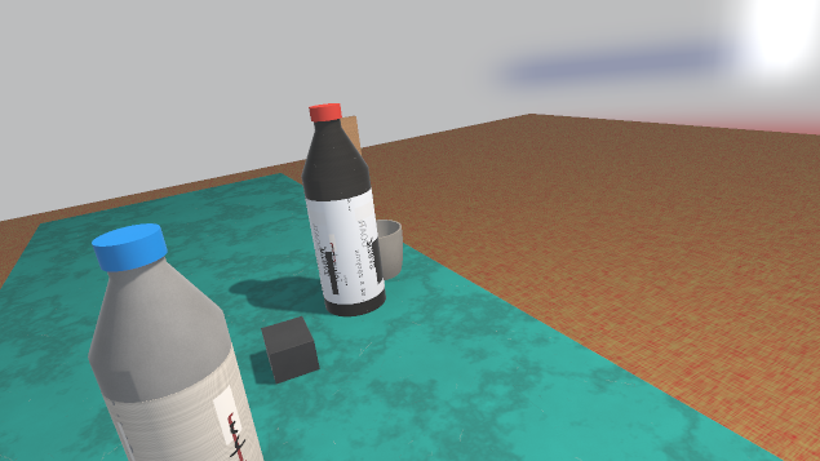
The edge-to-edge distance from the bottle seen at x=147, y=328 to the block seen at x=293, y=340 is 0.08 m.
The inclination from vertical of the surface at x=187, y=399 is 0°.
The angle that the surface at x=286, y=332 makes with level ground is 0°.
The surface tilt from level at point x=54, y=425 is 0°.
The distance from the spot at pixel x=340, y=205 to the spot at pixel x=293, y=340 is 0.13 m.
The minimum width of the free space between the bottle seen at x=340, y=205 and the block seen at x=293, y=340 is 0.05 m.
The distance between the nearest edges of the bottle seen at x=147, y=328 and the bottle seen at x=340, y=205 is 0.19 m.
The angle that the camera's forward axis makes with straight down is 70°.
